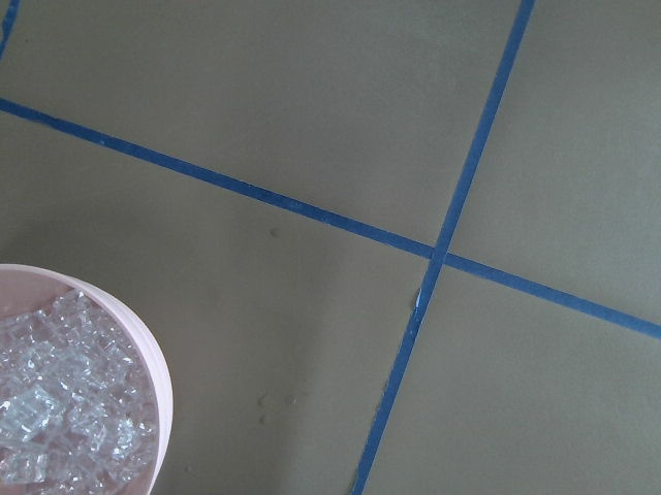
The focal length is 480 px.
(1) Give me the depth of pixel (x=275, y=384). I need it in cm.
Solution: 38.4 centimeters.
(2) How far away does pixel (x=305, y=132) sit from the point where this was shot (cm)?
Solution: 38.8 centimeters.
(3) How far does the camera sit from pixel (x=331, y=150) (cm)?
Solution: 38.6 centimeters.
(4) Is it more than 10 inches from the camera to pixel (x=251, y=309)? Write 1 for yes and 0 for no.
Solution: 1
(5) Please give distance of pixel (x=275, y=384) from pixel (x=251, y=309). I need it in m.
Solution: 0.063 meters.
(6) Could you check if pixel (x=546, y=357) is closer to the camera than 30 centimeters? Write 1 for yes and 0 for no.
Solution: 0
